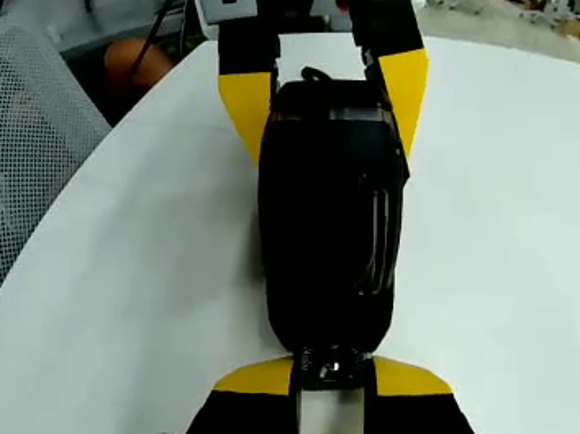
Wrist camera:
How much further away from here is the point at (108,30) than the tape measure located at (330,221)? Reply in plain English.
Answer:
891 mm.
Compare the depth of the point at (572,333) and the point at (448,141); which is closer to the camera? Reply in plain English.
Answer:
The point at (572,333) is closer to the camera.
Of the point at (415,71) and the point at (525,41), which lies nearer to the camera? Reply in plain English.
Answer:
The point at (415,71) is closer.
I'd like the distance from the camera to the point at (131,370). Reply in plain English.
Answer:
I'd say 136 mm.
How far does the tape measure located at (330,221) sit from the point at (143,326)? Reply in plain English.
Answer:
That's roughly 109 mm.
